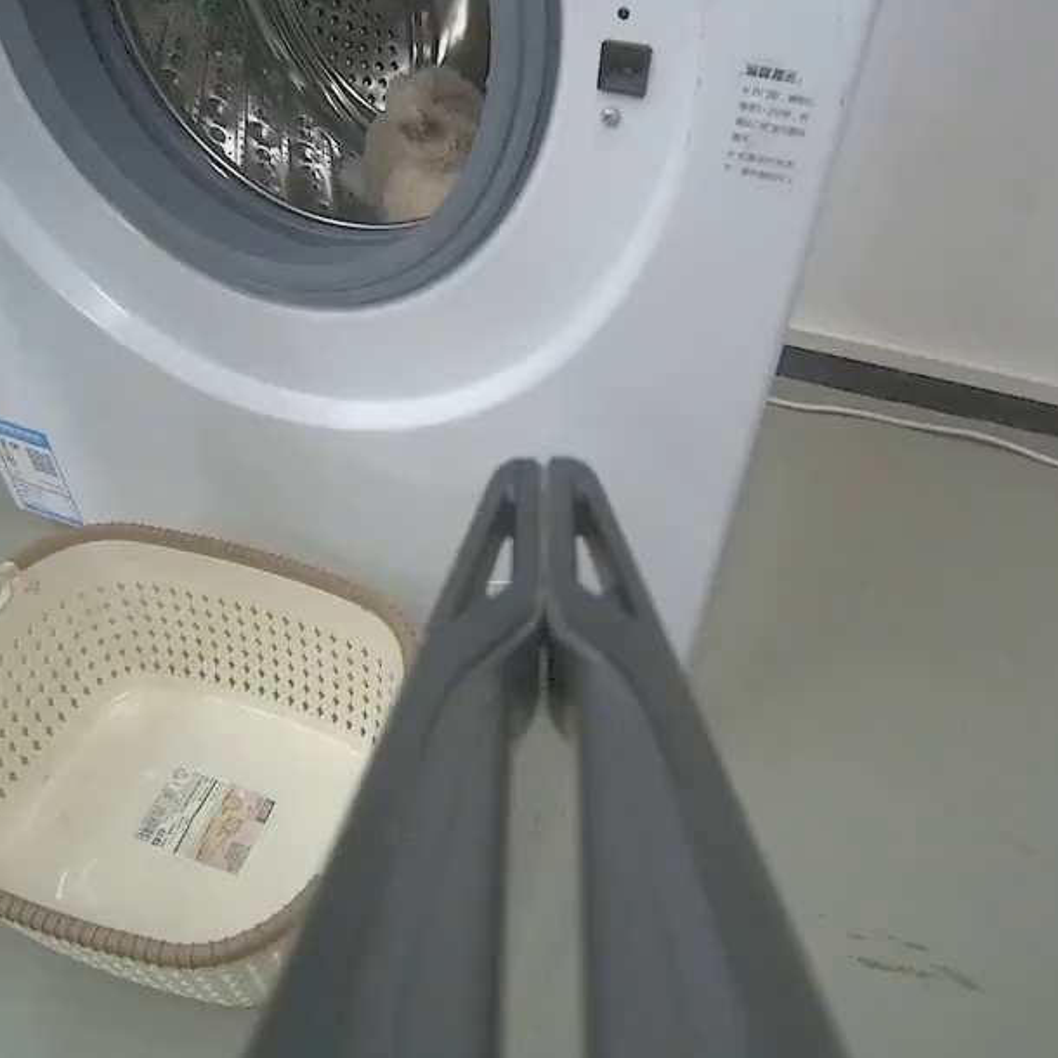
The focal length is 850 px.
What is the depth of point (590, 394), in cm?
47.2
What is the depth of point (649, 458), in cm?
48.4
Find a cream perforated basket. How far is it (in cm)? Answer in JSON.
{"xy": [106, 769], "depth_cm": 61.9}
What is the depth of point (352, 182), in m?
0.767
